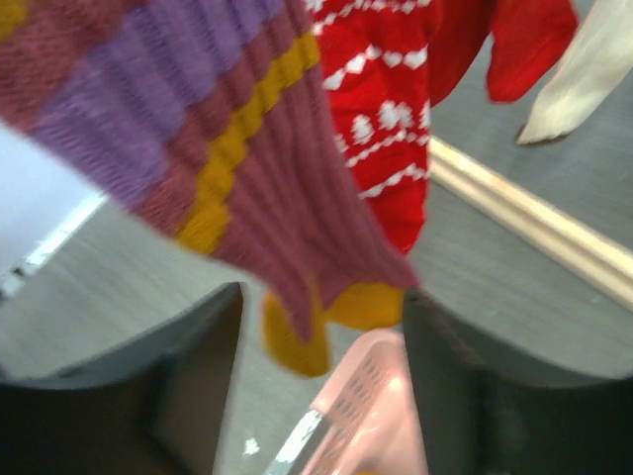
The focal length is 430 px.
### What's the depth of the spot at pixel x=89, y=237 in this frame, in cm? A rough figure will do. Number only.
48

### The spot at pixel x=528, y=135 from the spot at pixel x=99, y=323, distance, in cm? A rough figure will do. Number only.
45

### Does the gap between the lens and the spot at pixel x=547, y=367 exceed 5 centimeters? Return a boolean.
True

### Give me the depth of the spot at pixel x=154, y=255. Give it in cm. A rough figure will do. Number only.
44

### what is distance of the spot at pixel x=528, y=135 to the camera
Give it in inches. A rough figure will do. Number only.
16

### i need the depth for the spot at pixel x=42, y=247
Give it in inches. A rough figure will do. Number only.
20

